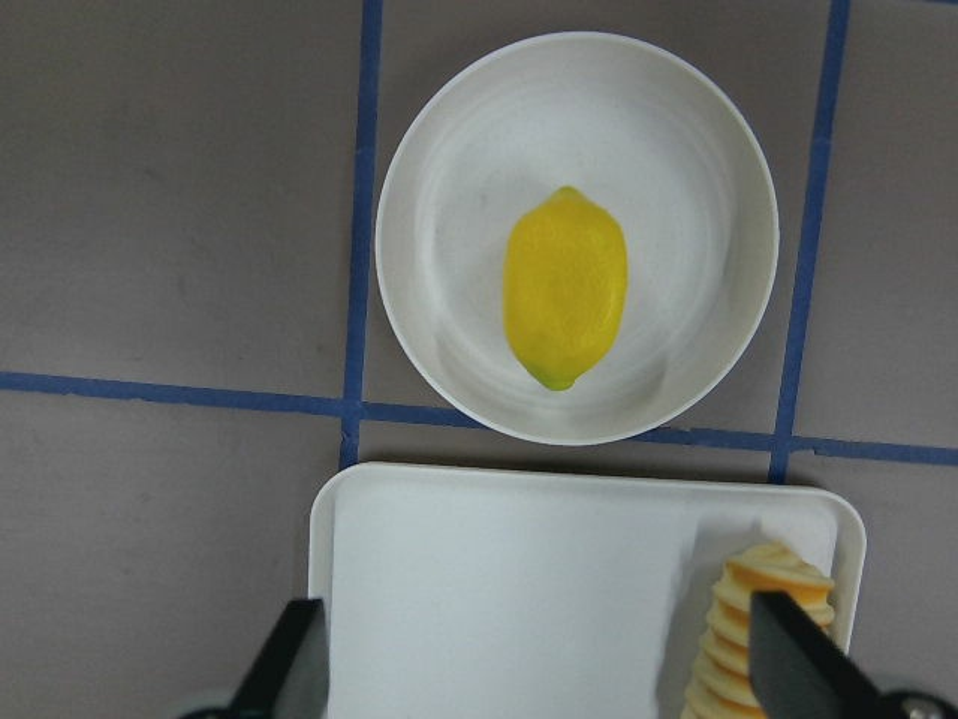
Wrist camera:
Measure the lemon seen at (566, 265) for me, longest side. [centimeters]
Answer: 9.4 centimeters
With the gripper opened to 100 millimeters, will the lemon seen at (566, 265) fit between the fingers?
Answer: yes
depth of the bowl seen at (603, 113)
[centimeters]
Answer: 34.7 centimeters
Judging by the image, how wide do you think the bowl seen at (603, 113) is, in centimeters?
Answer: 19.4 centimeters
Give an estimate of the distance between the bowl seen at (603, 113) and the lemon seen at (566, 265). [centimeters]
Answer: 9.6 centimeters
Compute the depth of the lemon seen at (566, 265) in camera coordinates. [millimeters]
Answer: 304 millimeters
